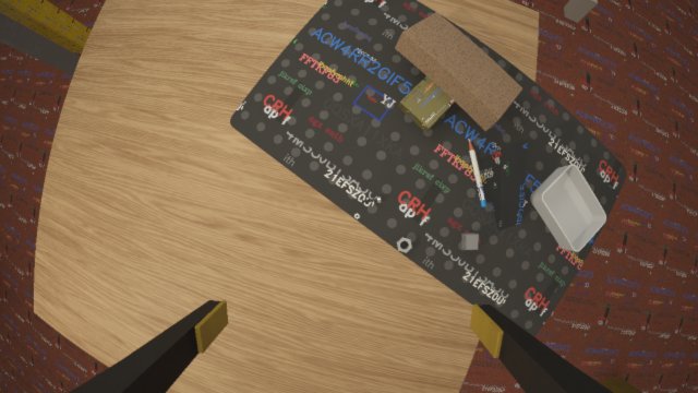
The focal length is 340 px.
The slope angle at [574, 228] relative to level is 1°.
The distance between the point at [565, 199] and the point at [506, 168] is 15.3 centimeters.
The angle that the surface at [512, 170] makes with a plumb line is 52°.
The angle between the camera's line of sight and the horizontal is 85°.
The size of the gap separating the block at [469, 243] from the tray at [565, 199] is 10.6 centimeters.
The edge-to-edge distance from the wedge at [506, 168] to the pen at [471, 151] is 0.6 centimeters.
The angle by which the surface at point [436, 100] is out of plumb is 90°.
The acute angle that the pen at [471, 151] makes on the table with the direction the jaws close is 77°.
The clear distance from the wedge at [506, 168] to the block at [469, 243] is 3.9 centimeters.
